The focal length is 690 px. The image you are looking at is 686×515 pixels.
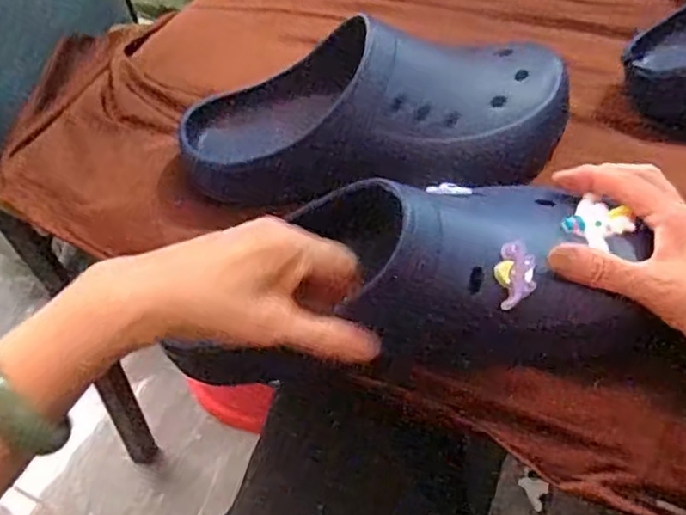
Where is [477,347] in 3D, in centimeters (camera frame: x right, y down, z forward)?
(8.1, 5.4, 41.4)

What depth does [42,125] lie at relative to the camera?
0.607 metres

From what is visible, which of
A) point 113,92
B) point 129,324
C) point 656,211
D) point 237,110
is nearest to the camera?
point 129,324

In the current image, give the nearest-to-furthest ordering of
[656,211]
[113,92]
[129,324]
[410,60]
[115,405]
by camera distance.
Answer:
[129,324], [656,211], [410,60], [113,92], [115,405]

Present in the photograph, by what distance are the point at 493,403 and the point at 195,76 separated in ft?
1.357

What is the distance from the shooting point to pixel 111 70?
0.648 meters

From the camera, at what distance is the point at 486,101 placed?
49.5 cm

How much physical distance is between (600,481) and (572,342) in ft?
0.256

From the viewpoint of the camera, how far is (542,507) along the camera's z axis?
950 mm

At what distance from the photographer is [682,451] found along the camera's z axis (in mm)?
372

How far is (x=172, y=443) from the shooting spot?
1.049m

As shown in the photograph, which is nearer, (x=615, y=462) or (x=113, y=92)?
(x=615, y=462)

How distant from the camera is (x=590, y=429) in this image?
15.35 inches

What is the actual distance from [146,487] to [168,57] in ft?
2.101

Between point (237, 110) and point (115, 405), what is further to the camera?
point (115, 405)

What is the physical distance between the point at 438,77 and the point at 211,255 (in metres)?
0.232

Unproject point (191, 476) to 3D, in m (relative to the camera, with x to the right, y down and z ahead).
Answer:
(-0.224, 0.323, 1.023)

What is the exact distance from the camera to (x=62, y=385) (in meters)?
0.333

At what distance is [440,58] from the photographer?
0.498 meters

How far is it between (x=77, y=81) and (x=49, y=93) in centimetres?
2.9

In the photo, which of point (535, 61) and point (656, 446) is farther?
point (535, 61)

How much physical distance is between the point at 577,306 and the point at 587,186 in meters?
0.072

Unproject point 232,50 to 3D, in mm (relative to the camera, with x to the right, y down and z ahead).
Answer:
(-106, -198, 661)
